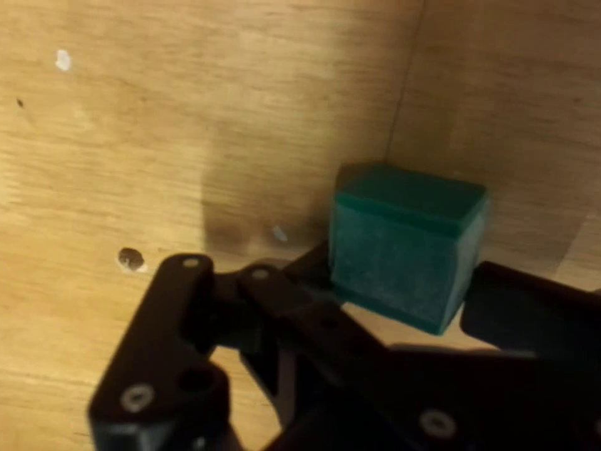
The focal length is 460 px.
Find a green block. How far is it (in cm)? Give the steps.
Position in the image: (390, 257)
Endpoints: (385, 316), (418, 172)
Size in the image = √((418 − 385)² + (316 − 172)²) = 148 px
Real size ≈ 4.4 cm
Depth = focal length × real size ÷ size in the image = 460 × 4.4 ÷ 148 = 13.7 cm
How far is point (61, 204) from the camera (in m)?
0.152
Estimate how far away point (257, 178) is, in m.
0.145
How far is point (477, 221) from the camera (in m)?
0.127
